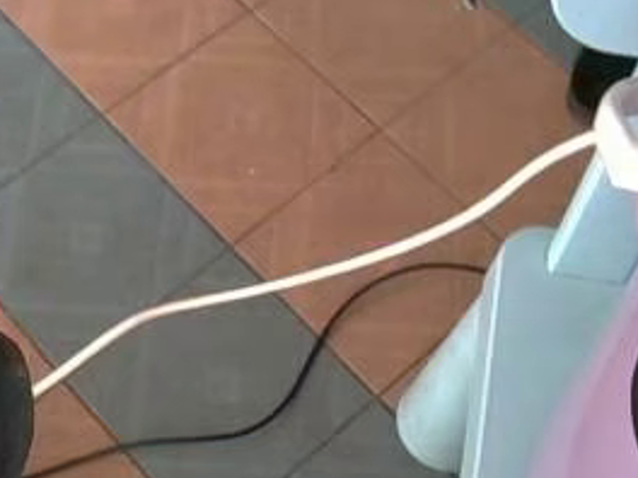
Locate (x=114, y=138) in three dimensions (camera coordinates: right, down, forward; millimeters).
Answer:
(-197, -96, 942)

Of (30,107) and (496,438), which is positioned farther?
(30,107)

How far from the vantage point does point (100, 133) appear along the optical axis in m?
0.944

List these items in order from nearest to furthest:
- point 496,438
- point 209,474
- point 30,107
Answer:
point 496,438 < point 209,474 < point 30,107

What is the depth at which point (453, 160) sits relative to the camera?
37.12 inches

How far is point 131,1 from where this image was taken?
1.003 m

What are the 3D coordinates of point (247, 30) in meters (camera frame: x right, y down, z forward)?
(-0.072, -0.209, 0.992)

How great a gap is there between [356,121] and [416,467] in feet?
1.110

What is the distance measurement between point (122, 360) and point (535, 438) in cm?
44.1

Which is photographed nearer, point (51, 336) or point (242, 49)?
point (51, 336)

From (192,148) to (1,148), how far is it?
7.29 inches

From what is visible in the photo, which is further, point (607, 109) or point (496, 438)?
point (496, 438)

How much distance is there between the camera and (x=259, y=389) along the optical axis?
84.9cm

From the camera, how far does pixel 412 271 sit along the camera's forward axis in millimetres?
897

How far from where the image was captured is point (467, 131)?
955mm

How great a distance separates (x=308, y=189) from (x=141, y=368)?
23.0 centimetres

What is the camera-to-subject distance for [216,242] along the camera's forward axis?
90.4 cm

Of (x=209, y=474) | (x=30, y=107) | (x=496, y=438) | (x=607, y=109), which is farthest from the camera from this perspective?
(x=30, y=107)

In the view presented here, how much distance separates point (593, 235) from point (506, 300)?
63 millimetres

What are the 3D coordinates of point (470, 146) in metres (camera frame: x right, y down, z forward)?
(0.145, -0.088, 0.950)

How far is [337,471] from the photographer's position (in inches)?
32.37

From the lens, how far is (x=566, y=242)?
553 millimetres

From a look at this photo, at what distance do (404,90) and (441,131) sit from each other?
56mm
